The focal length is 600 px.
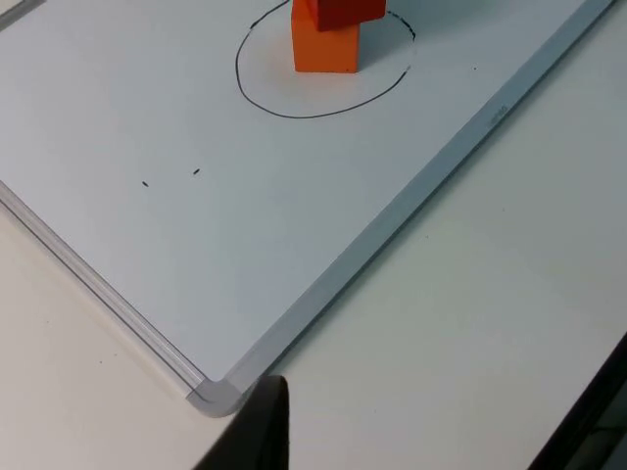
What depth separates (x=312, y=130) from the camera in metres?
0.452

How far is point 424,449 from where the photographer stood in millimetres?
353

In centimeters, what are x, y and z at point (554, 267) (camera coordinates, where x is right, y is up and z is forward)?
(15.7, -1.4, 40.1)

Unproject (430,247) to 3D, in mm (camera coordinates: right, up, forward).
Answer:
(78, -1, 412)

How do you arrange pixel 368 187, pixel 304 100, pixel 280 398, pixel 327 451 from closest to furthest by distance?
pixel 280 398, pixel 327 451, pixel 368 187, pixel 304 100

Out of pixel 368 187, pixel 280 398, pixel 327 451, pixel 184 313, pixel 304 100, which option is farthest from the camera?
pixel 304 100

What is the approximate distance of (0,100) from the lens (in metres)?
0.487

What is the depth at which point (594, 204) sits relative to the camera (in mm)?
421

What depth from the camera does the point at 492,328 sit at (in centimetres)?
38.4

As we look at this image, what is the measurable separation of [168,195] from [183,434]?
0.168 m

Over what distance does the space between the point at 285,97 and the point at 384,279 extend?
0.166 metres

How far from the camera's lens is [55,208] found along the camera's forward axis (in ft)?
1.430

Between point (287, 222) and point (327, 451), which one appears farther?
point (287, 222)

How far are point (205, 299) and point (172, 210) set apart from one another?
7.4cm

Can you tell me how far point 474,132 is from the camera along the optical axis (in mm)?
448

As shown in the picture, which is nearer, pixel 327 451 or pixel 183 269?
pixel 327 451

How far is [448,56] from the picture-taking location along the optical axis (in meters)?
0.480

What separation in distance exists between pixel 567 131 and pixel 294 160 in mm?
204

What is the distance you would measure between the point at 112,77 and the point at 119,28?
5.5cm

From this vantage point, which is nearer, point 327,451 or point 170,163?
point 327,451

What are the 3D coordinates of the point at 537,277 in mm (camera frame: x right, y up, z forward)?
(145, -21, 399)

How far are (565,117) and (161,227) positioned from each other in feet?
1.017

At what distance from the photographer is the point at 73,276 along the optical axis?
412 mm
